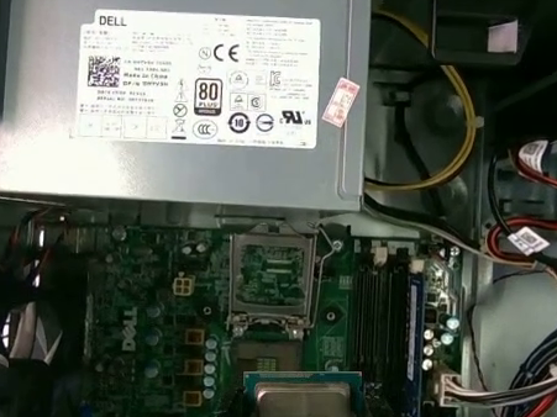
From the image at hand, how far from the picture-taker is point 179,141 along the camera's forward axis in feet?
0.518

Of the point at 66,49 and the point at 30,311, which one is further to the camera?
the point at 30,311

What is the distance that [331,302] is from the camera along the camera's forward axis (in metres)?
0.303

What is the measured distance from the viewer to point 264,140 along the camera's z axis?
0.159 meters

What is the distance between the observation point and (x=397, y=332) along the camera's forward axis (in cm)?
29.6

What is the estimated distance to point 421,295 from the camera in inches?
10.81

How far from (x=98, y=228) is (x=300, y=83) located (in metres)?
0.192

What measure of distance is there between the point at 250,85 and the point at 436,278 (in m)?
0.199

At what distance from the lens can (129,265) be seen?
300 millimetres

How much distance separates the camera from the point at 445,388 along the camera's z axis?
27.7 cm

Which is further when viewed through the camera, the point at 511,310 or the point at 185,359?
the point at 511,310

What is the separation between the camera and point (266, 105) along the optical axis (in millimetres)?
159

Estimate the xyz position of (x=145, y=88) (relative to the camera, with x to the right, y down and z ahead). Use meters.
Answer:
(-0.043, -0.039, 0.158)

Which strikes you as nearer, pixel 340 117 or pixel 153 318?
pixel 340 117

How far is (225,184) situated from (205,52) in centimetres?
4.3

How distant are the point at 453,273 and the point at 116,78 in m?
0.235

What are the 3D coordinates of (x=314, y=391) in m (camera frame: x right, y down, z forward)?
(0.011, 0.058, 0.152)

